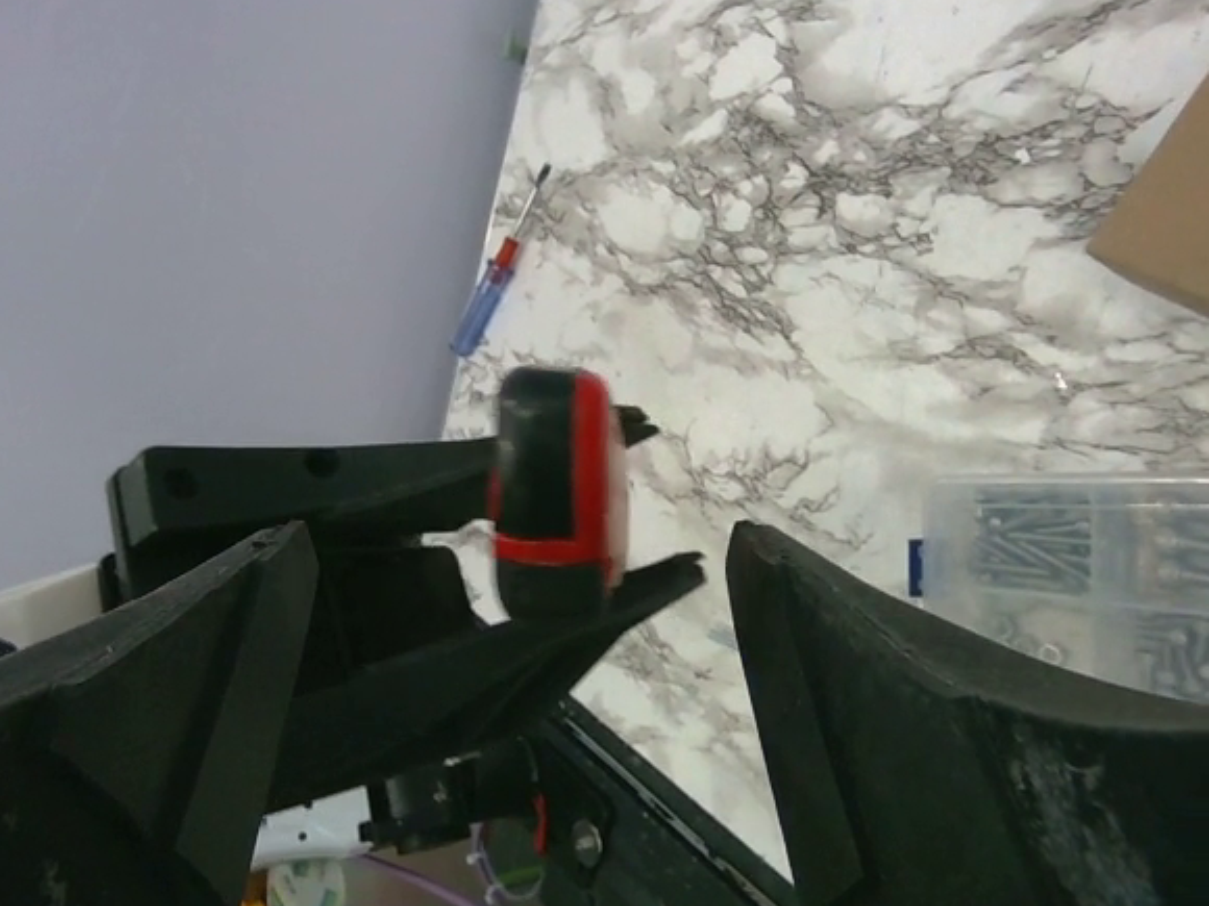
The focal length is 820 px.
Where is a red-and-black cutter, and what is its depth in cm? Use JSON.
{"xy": [557, 507], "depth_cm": 10.7}
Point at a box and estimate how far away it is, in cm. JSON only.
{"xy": [1151, 240], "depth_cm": 28.6}
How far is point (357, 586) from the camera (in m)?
0.219
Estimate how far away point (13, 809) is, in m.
0.068
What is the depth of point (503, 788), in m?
0.601
